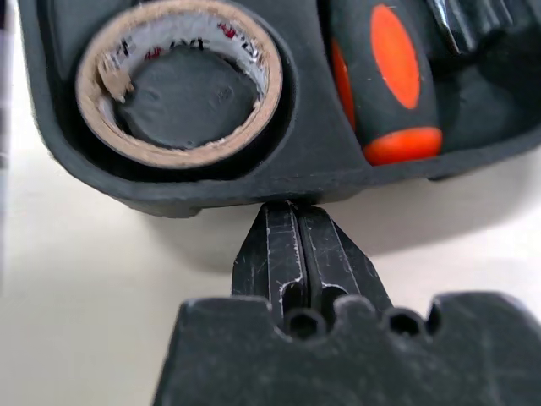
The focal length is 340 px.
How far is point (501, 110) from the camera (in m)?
0.109
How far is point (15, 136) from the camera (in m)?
0.115
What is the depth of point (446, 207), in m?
0.109
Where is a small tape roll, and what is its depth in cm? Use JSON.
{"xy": [150, 29], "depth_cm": 9.2}
